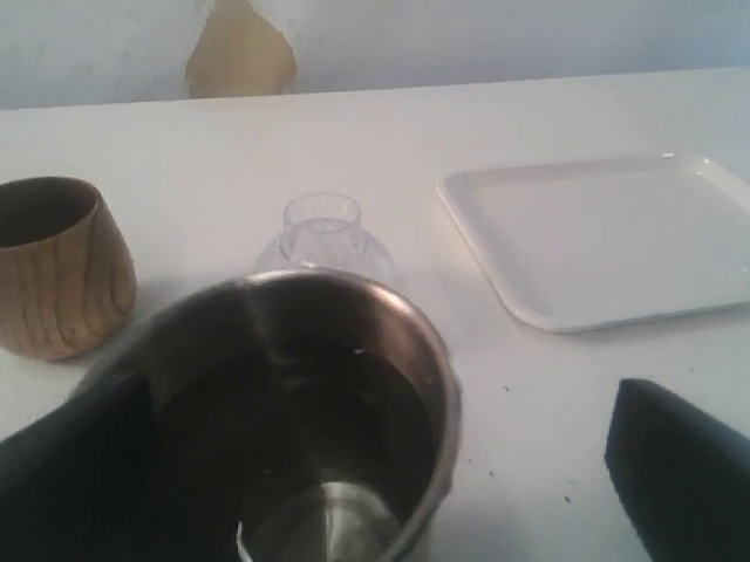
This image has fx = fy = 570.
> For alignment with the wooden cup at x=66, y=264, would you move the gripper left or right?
The lateral correction needed for the wooden cup at x=66, y=264 is to the left.
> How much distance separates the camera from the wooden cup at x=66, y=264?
The picture puts the wooden cup at x=66, y=264 at a depth of 26.6 centimeters.
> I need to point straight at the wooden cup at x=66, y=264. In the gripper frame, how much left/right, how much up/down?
The in-plane displacement from the gripper axis to the wooden cup at x=66, y=264 amounts to 14.2 centimeters left and 2.5 centimeters down.
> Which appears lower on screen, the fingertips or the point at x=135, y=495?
The point at x=135, y=495 is lower in the image.
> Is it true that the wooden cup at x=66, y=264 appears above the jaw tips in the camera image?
Yes.
